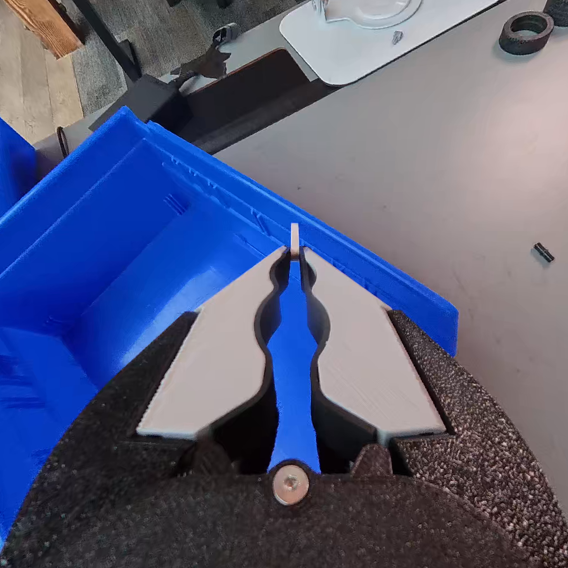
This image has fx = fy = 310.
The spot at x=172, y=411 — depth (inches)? about 2.7 in
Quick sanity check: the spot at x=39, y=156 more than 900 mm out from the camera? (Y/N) N
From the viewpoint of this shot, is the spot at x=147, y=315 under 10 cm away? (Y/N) N
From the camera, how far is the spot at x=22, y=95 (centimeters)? about 191.6 cm
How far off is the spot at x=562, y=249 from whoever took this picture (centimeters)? about 22.2 cm
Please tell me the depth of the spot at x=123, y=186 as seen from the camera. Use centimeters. about 28.2 cm
